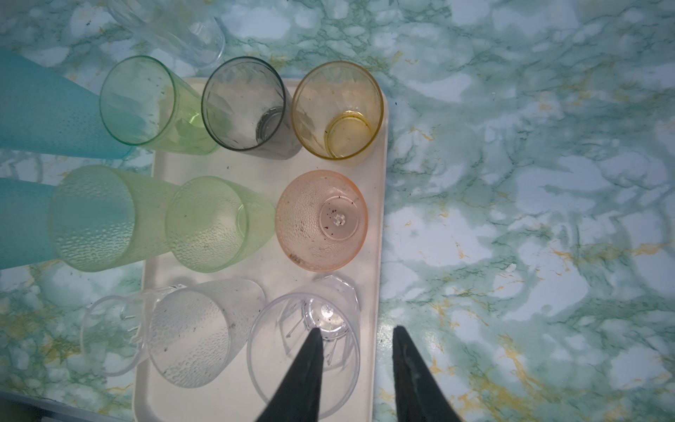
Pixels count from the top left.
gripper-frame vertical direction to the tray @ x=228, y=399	Down.
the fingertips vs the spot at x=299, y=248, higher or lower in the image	Lower.
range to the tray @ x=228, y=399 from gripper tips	0.271 metres.
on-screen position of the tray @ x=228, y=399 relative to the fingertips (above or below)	Below.
